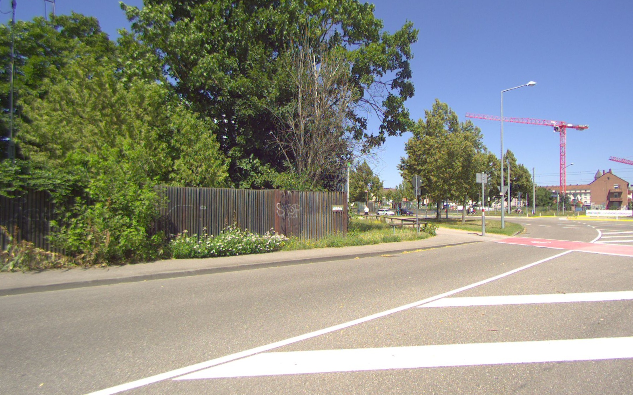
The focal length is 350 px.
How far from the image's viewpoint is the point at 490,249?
39.3 feet

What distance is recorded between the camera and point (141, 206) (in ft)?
31.1

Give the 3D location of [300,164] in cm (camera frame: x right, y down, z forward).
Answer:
(-65, -132, 1451)

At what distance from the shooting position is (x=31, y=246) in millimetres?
7851

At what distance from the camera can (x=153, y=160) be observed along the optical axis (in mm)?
11054

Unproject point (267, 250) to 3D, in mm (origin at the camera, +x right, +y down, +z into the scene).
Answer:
(-1582, 1656, 11293)

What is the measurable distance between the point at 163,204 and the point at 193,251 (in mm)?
1545

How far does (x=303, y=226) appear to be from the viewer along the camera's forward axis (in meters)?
13.1

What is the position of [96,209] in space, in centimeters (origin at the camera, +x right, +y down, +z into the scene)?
(-506, 27, 810)

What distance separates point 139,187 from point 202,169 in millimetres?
2177

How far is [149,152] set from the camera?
36.5 ft

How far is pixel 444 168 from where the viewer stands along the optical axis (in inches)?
1211

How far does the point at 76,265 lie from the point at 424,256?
30.2ft

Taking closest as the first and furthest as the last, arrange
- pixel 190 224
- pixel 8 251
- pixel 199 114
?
1. pixel 8 251
2. pixel 190 224
3. pixel 199 114

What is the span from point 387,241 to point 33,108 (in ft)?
43.2

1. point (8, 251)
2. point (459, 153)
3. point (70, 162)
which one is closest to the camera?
point (8, 251)

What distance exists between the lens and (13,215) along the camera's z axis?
27.6 ft

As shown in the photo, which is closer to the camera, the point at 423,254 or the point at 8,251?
the point at 8,251

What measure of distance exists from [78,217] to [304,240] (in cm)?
671

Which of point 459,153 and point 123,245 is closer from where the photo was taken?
point 123,245

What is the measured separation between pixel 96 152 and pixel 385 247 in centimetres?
982

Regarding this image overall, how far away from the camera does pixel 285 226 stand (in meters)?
12.7
